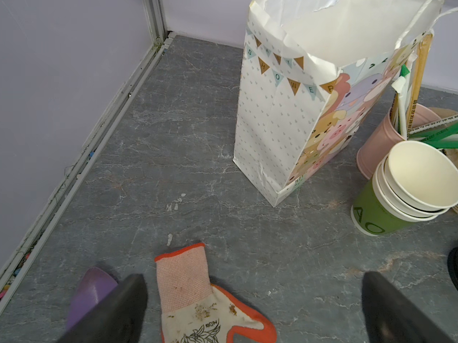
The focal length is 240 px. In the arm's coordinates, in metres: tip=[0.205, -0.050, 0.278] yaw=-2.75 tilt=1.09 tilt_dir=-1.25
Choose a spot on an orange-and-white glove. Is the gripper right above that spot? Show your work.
Orange-and-white glove: pixel (204, 315)
Where the gripper would land: (223, 321)
Error right in the picture ≈ -0.023 m
Error up in the picture ≈ 0.006 m
Picture right, in the arm's axes = (cos(yaw), sin(yaw)) = (cos(-2.75), sin(-2.75)) = (-0.924, -0.382)
Picture up, in the arm's axes = (-sin(yaw), cos(yaw)) = (0.382, -0.924)
Move = error right × picture right + error up × picture up = -0.023 × (-0.924, -0.382) + 0.006 × (0.382, -0.924) = (0.024, 0.003) m
Target = tip + move = (0.205, -0.050) + (0.024, 0.003) = (0.229, -0.047) m
Length of the move = √(0.024² + 0.003²) = 0.024 m
Lined up (within 0.02 m)? 0.024 ≥ 0.02, so no
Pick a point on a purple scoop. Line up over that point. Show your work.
Purple scoop: pixel (98, 283)
Where the gripper would land: (223, 321)
Error right in the picture ≈ -0.162 m
Error up in the picture ≈ 0.039 m
Picture right, in the arm's axes = (cos(yaw), sin(yaw)) = (cos(-2.75), sin(-2.75)) = (-0.924, -0.382)
Picture up, in the arm's axes = (-sin(yaw), cos(yaw)) = (0.382, -0.924)
Move = error right × picture right + error up × picture up = -0.162 × (-0.924, -0.382) + 0.039 × (0.382, -0.924) = (0.165, 0.026) m
Target = tip + move = (0.205, -0.050) + (0.165, 0.026) = (0.370, -0.024) m
Length of the move = √(0.165² + 0.026²) = 0.167 m
Lined up before the move (within 0.02 m)? 0.167 ≥ 0.02, so no
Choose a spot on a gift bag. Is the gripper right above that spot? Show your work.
Gift bag: pixel (339, 23)
Where the gripper would land: (223, 321)
Error right in the picture ≈ 0.155 m
Error up in the picture ≈ 0.358 m
Picture right, in the arm's axes = (cos(yaw), sin(yaw)) = (cos(-2.75), sin(-2.75)) = (-0.924, -0.382)
Picture up, in the arm's axes = (-sin(yaw), cos(yaw)) = (0.382, -0.924)
Move = error right × picture right + error up × picture up = 0.155 × (-0.924, -0.382) + 0.358 × (0.382, -0.924) = (-0.006, -0.390) m
Target = tip + move = (0.205, -0.050) + (-0.006, -0.390) = (0.199, -0.440) m
Length of the move = √((-0.006)² + (-0.390)²) = 0.390 m
Lined up (within 0.02 m)? 0.390 ≥ 0.02, so no
